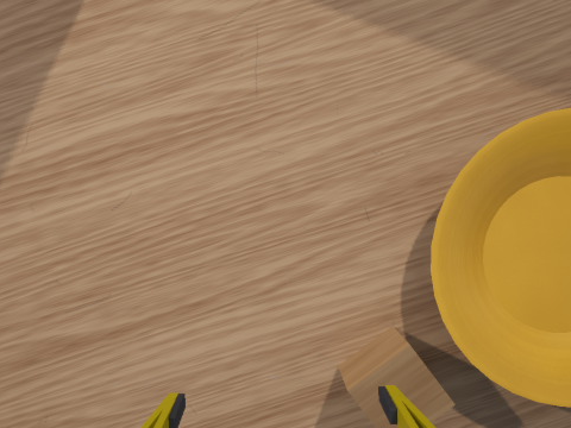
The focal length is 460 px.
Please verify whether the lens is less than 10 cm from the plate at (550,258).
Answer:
No
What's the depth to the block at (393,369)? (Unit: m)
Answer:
Estimated at 0.209 m.
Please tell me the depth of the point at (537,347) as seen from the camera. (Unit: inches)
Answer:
It's about 9.1 in away.
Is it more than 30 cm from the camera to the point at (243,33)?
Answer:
No
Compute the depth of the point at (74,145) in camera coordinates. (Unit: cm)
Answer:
Approximately 22.8 cm.
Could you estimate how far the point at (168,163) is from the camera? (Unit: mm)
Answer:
Estimated at 230 mm.
